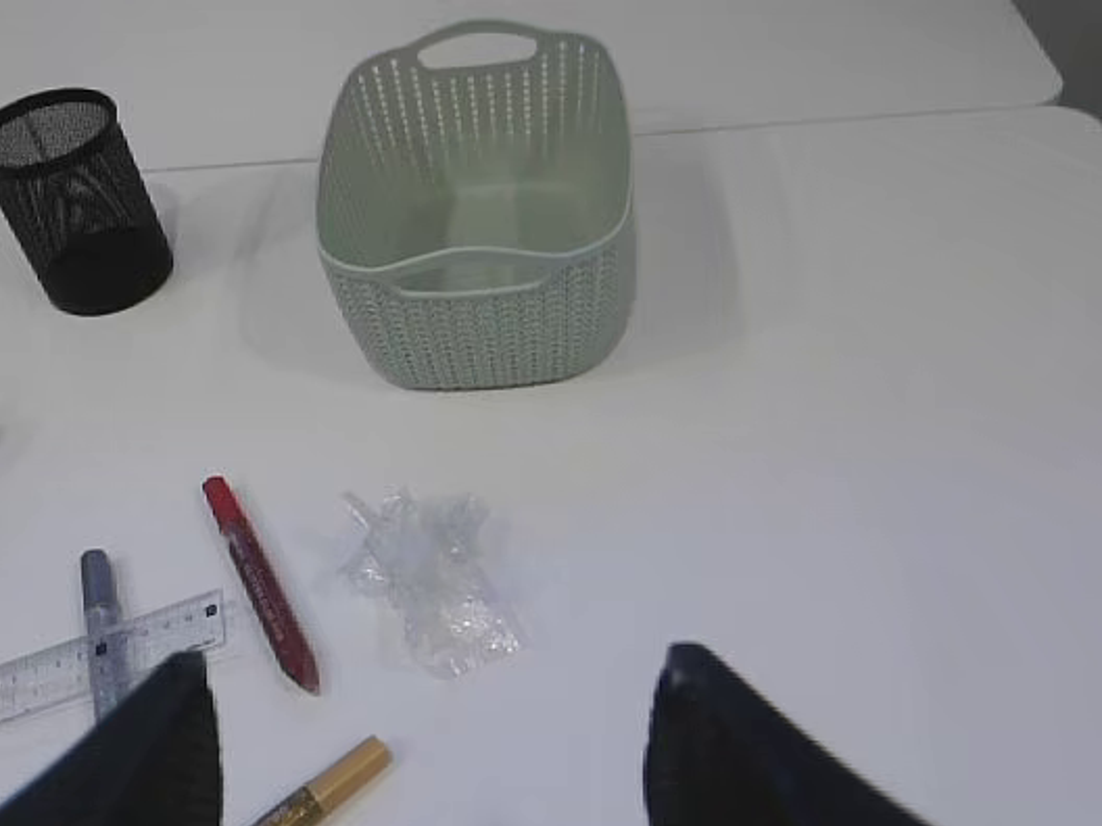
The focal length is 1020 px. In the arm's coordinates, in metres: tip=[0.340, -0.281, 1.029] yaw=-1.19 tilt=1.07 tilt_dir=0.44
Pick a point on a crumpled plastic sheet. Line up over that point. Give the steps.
Crumpled plastic sheet: pixel (430, 578)
Going straight down, the gripper lands: below the image
Error right in the image ~ -0.025 m
Error up in the image ~ 0.178 m
Image right, in the arm's axes = (cos(yaw), sin(yaw)) = (cos(-1.19), sin(-1.19)) = (0.372, -0.928)
Image up, in the arm's axes = (-sin(yaw), cos(yaw)) = (0.928, 0.372)
Move = error right * image right + error up * image up = -0.025 * (0.372, -0.928) + 0.178 * (0.928, 0.372) = (0.156, 0.089) m
Target = tip + move = (0.340, -0.281) + (0.156, 0.089) = (0.496, -0.192) m
Distance to move = sqrt(0.156**2 + 0.089**2) = 0.180 m
Lined up before moving (within 0.02 m)? 0.180 >= 0.02, so no
